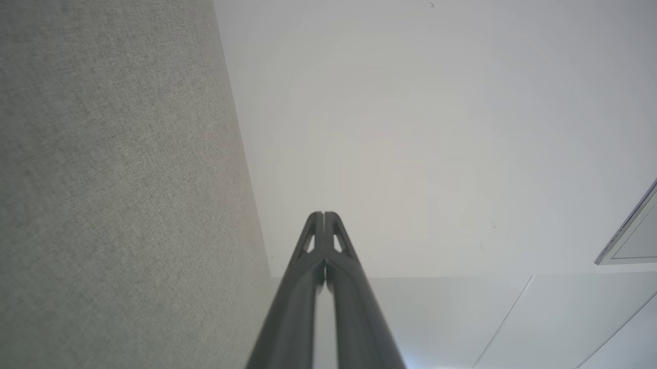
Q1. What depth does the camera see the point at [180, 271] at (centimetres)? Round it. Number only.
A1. 22

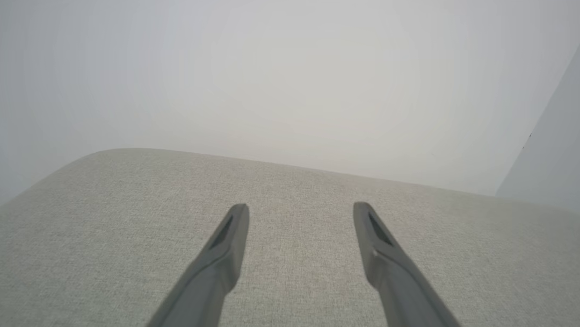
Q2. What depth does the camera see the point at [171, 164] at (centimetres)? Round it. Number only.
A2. 46

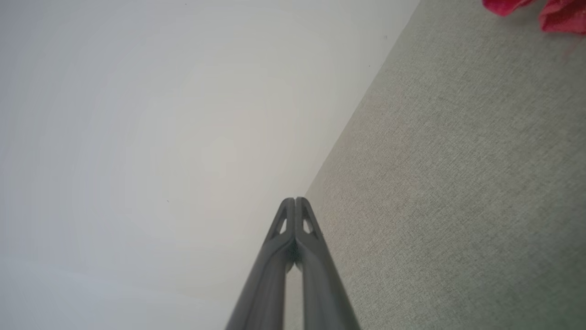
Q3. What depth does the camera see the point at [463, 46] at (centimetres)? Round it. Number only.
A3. 20

